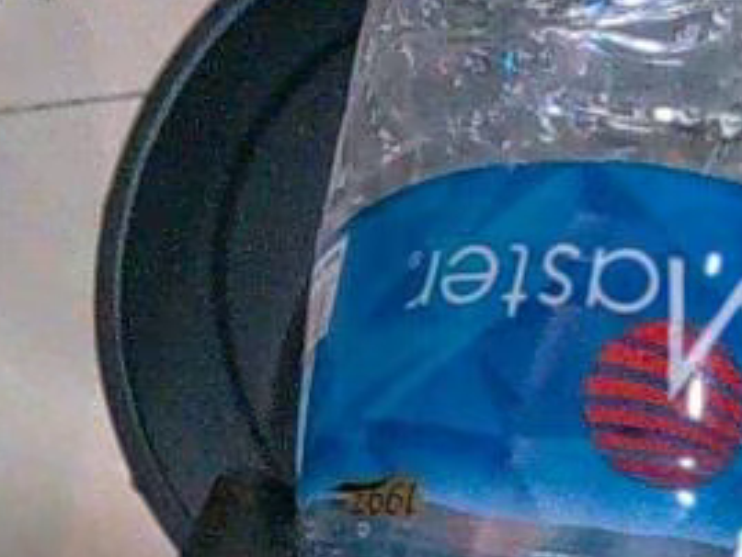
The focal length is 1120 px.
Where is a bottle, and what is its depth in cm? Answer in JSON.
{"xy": [602, 216], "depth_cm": 7.6}
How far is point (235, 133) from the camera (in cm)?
38.0
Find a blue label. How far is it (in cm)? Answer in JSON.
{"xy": [561, 346], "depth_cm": 7.4}
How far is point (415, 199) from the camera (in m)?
0.082
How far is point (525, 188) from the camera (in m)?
0.077
